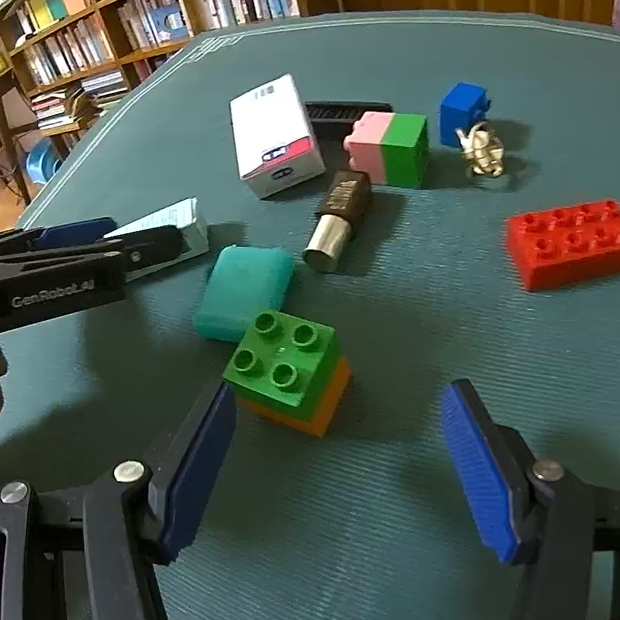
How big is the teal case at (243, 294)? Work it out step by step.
True span ≈ 4.9 cm
Endpoints: (227, 342), (261, 247)
Span in pixels = √((261 - 227)² + (342 - 247)²) = 101 px
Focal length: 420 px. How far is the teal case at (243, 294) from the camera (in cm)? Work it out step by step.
Depth = focal length · true span / span in pixels = 420 · 4.9 / 101 = 20.4 cm
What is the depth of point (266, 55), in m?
0.428
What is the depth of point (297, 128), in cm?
23.9
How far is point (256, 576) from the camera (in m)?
0.128
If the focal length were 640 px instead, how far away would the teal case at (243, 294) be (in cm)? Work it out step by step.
Depth = focal length · true span / span in pixels = 640 · 4.9 / 101 = 31.0 cm
